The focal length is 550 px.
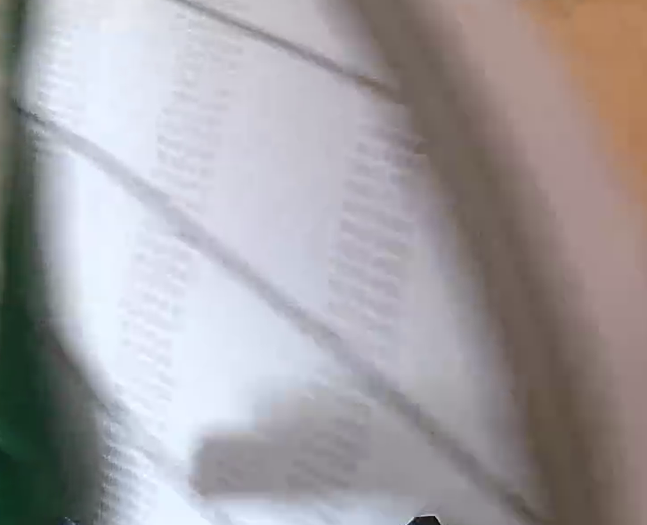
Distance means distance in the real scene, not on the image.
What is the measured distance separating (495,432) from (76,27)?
0.508 ft

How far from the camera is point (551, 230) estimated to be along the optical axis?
98 mm

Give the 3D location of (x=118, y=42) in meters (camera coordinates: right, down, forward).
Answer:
(-0.053, -0.063, 0.136)

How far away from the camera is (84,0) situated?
143 millimetres

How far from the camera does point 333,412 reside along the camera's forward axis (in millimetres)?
110

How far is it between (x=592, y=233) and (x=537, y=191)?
0.043 feet

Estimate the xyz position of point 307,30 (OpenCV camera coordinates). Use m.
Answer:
(-0.002, -0.053, 0.116)

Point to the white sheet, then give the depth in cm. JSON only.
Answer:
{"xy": [289, 222], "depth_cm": 11.5}

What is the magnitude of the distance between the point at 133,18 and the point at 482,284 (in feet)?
0.37

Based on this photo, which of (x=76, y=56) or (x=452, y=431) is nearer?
(x=452, y=431)

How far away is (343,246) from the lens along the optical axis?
11.0 centimetres

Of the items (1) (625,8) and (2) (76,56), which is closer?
(1) (625,8)

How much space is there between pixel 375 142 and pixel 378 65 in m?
0.02

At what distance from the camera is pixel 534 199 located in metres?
0.10

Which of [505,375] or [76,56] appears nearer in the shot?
[505,375]

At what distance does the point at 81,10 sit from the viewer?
0.14 m

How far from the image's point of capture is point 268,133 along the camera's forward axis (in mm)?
117

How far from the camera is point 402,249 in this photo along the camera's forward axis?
106 mm
